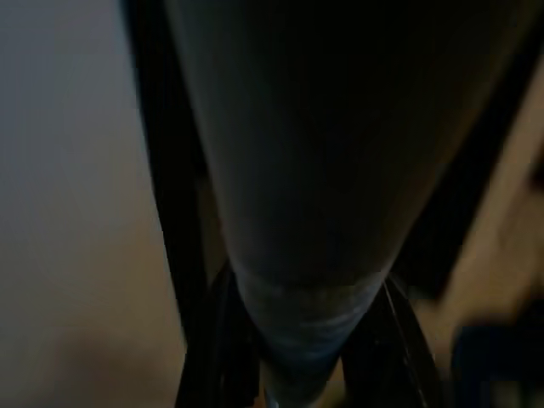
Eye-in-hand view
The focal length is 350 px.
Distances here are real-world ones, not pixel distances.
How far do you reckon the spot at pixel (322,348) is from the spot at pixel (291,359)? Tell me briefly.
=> Close to 0.8 centimeters.
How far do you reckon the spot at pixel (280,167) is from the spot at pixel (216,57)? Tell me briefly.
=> Close to 1.6 centimeters.
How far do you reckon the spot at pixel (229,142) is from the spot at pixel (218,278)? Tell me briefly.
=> Close to 4.0 centimeters.
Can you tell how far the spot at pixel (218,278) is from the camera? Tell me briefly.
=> 7.7 centimeters, roughly.
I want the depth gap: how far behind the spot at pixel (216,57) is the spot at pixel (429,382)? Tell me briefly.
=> 2.2 centimeters more distance.
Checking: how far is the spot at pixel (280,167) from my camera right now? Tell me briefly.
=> 4.6 centimeters or so.
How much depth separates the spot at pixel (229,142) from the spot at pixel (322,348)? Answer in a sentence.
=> My estimate is 2.1 centimeters.
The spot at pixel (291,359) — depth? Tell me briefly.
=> 7.0 centimeters or so.
